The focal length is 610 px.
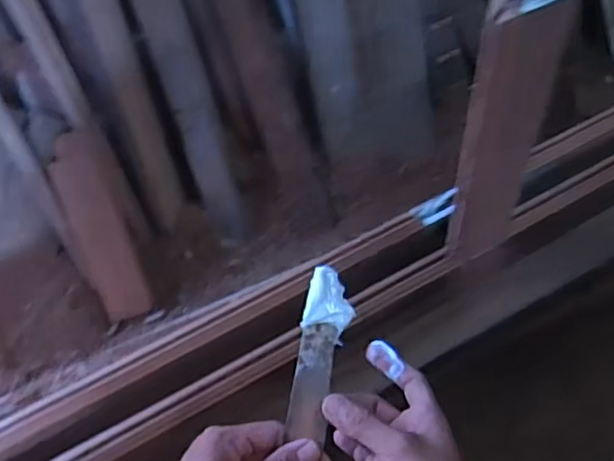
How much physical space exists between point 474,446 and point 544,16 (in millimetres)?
1162

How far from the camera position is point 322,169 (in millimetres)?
1424

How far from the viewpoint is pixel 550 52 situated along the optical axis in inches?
23.28

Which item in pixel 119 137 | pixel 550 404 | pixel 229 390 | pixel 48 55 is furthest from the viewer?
pixel 550 404

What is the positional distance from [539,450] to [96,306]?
3.460 feet

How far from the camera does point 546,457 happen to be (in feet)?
4.60

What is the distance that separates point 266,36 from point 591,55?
3.796ft

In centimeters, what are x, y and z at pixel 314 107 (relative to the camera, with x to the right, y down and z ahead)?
(1.7, -27.4, 136.6)

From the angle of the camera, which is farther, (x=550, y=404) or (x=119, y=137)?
(x=550, y=404)

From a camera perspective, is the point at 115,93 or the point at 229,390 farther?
the point at 115,93

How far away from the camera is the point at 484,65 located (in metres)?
0.57

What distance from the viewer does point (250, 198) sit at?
1419 millimetres

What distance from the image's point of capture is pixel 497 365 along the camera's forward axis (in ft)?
4.81

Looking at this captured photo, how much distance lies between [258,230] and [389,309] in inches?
26.42

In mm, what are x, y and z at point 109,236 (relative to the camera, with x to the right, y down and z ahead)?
(-428, 13, 1327)

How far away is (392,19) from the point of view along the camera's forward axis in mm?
1339

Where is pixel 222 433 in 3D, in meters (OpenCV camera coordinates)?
(-0.062, 0.150, 0.453)

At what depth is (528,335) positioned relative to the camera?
4.797 feet

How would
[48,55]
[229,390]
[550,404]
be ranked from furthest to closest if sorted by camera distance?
1. [550,404]
2. [48,55]
3. [229,390]

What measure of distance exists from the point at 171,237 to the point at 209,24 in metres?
0.47

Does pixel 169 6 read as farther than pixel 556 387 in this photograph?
No

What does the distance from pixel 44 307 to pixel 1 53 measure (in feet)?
1.71

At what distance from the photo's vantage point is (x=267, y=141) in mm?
1375
